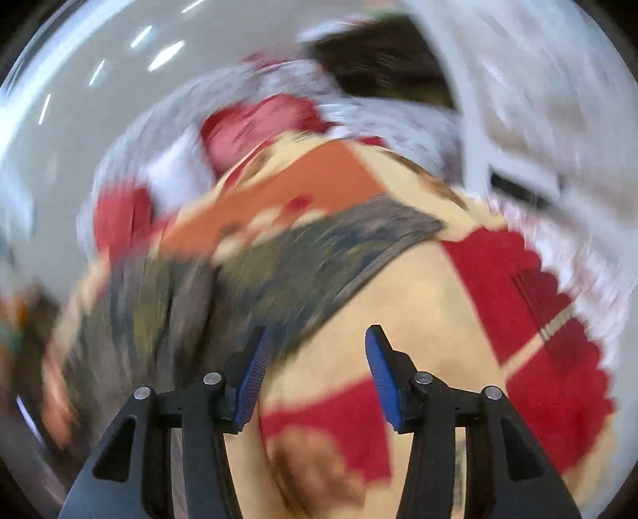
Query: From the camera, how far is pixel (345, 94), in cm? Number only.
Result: 95.7
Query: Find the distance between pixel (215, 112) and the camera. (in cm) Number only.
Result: 74.4
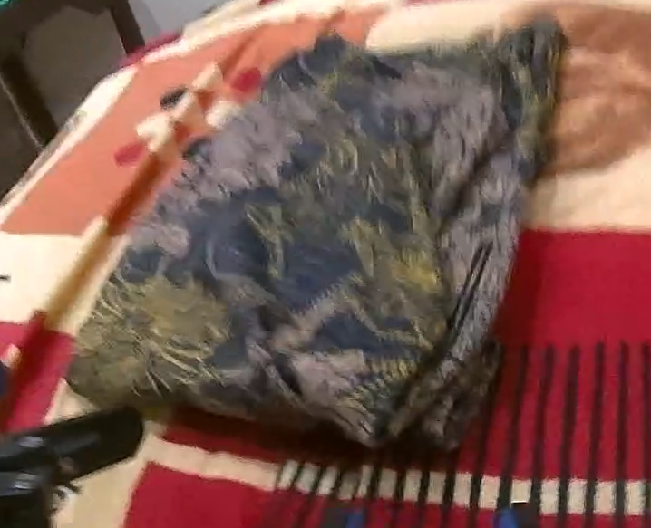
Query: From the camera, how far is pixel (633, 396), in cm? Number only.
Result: 17.0
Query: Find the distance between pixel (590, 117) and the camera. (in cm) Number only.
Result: 28.8
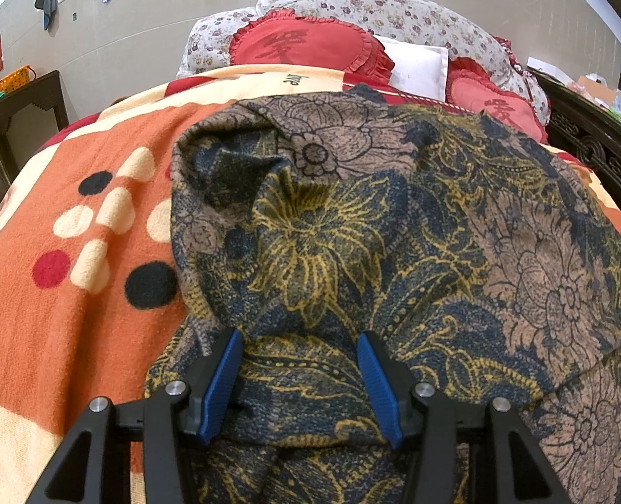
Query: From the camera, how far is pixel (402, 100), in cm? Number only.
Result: 27.6
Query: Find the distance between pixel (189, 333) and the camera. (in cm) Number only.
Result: 10.1
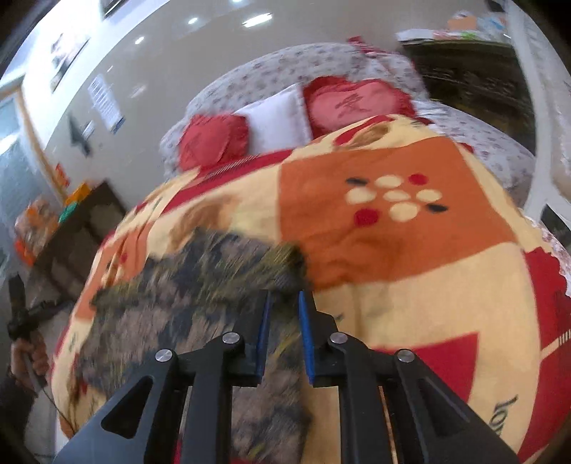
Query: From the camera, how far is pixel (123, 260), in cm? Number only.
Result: 42.7
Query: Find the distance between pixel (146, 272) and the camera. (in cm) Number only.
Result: 32.3
